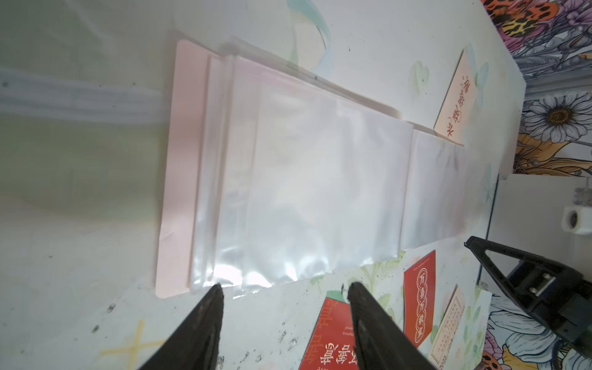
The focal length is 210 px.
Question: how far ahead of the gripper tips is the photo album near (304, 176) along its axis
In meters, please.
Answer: About 0.090 meters, forward only.

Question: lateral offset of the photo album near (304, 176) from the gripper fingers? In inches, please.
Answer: It's 0.5 inches to the right.

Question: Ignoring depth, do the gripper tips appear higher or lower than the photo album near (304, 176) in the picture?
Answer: The gripper tips are lower in the picture.

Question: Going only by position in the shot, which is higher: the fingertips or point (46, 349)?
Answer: In the shot, the fingertips appear higher than point (46, 349).

